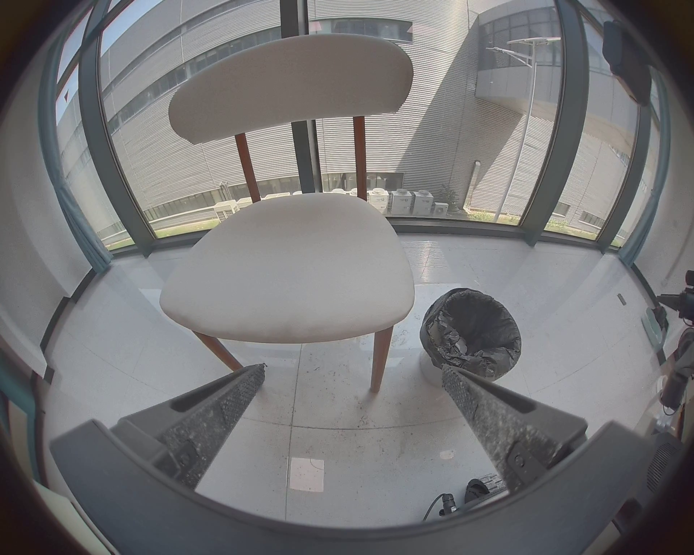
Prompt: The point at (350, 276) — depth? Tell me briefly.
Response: About 9.1 inches.

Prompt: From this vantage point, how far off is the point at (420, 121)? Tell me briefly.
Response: Approximately 28.2 inches.

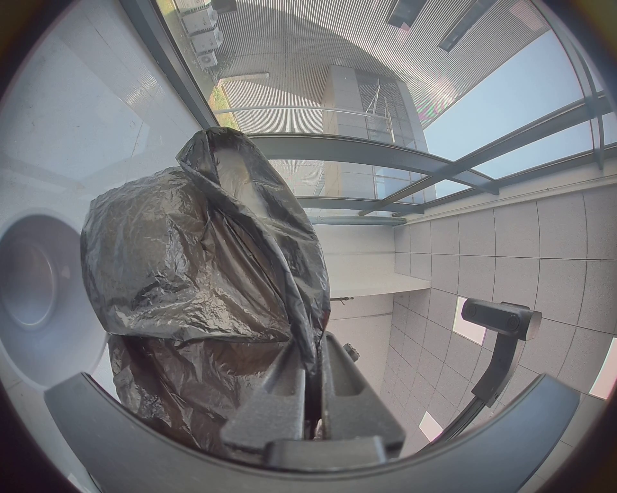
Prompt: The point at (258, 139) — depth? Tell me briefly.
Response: About 38.9 inches.

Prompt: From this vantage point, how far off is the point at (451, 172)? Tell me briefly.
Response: Approximately 45.1 inches.

